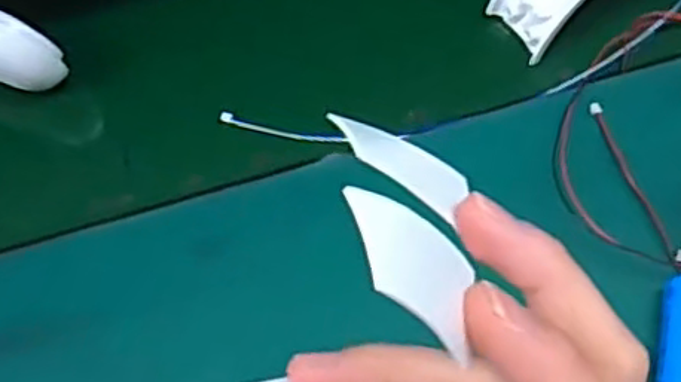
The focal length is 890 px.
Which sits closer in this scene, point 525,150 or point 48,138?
point 525,150

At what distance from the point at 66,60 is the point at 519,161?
24.7cm

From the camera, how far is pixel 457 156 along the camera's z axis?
0.39m

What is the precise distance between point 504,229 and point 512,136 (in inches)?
8.67

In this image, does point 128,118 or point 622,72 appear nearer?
point 622,72

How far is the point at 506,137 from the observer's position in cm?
40.3

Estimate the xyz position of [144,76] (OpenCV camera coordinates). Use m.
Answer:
(-0.107, -0.064, 0.518)

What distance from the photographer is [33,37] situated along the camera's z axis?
461mm

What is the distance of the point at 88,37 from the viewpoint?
1.652ft

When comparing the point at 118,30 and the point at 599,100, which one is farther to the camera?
the point at 118,30

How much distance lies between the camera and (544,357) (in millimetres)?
155

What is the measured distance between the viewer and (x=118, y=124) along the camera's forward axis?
1.702 ft

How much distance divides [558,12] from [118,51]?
0.24m

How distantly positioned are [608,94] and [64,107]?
0.946 feet

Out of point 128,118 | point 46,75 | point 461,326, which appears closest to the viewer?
point 461,326

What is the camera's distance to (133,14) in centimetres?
50.9

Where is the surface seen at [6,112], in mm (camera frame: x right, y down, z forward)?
(-172, -41, 496)

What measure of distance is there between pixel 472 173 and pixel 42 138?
0.801ft

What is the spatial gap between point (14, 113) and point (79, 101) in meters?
0.03

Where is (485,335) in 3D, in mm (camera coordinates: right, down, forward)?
(25, 25, 154)

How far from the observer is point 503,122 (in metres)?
0.41

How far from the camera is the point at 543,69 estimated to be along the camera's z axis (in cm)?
44.8

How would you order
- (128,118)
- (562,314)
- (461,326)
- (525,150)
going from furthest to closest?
(128,118), (525,150), (562,314), (461,326)
